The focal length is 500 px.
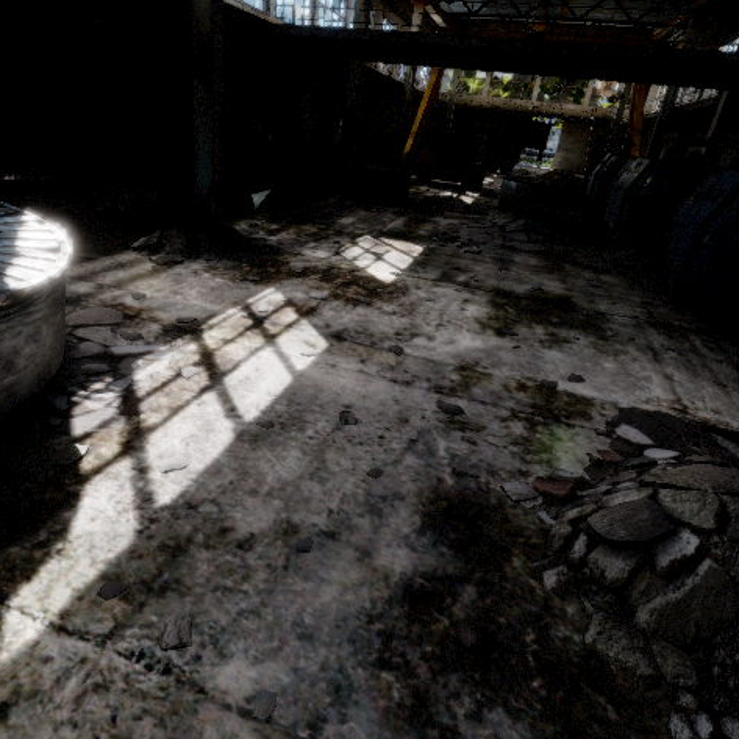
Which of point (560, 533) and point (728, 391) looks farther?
point (728, 391)

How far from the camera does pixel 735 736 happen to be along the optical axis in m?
1.99

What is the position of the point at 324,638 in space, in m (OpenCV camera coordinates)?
(-0.19, 1.11, 2.09)

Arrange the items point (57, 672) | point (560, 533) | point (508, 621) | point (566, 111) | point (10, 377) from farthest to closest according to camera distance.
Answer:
point (566, 111), point (10, 377), point (560, 533), point (508, 621), point (57, 672)

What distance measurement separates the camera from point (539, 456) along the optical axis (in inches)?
138

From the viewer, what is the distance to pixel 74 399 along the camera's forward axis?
11.1 feet

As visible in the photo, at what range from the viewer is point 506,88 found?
5595cm

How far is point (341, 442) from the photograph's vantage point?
3349mm

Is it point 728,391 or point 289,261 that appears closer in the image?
point 728,391

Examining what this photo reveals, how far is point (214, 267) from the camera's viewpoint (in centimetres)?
652

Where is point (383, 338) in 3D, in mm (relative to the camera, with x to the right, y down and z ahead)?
(128, -319, 5059)

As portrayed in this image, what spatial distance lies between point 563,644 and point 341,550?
3.46ft

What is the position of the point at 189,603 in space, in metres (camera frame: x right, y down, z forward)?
(-0.78, 1.01, 2.14)

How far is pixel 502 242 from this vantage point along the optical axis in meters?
10.4

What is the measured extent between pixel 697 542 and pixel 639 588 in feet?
1.16

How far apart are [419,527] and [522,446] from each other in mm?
1222

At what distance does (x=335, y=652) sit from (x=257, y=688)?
1.09ft

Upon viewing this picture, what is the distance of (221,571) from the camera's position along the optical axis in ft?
7.58

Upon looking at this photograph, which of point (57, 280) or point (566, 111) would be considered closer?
point (57, 280)

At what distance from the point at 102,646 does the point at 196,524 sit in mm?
696

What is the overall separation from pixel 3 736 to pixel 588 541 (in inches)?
102

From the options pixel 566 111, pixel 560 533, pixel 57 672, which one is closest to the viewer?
pixel 57 672

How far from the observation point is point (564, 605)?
242 cm
